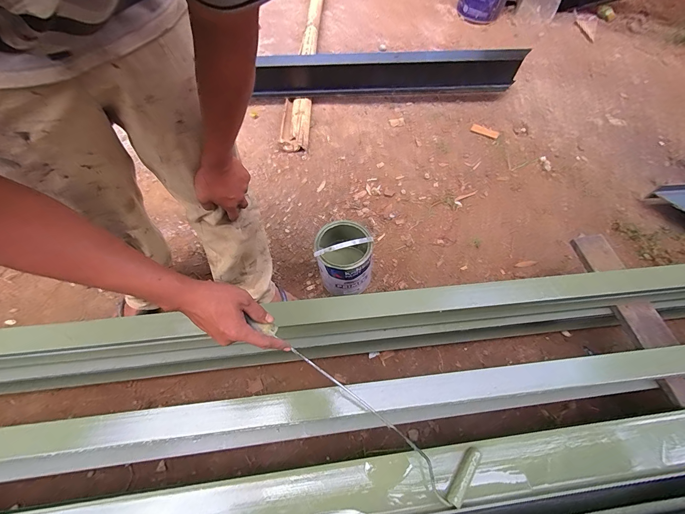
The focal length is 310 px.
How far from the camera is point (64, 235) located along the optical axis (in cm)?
35.5

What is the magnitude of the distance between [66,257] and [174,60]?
307mm

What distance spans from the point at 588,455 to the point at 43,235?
3.085 feet

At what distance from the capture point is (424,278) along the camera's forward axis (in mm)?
1040

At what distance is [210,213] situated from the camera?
0.65 metres

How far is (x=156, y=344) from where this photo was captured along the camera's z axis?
742 mm

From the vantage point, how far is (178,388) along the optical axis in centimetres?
87.9

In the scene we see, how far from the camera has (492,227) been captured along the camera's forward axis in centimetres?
115.8

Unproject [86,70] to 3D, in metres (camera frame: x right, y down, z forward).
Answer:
(-0.326, -0.237, 0.392)

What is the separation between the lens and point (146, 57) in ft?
1.39

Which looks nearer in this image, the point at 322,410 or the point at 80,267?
the point at 80,267

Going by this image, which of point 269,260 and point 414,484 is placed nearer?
point 414,484

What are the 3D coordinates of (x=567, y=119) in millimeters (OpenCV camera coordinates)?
(1065, -652, 1458)

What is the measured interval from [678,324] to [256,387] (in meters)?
1.35

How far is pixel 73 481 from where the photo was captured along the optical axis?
2.491 feet

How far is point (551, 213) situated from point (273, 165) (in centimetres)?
112.9

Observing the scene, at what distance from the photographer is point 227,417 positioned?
22.28 inches

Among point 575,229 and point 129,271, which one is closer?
point 129,271

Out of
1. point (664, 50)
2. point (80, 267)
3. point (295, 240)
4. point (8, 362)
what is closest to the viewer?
point (80, 267)

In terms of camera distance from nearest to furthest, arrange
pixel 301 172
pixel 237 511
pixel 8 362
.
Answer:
1. pixel 237 511
2. pixel 8 362
3. pixel 301 172

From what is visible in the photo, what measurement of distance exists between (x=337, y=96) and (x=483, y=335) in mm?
1222

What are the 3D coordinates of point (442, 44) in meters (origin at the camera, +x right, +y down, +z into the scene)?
(0.583, -1.234, 1.787)

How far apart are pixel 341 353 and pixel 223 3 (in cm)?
76.9
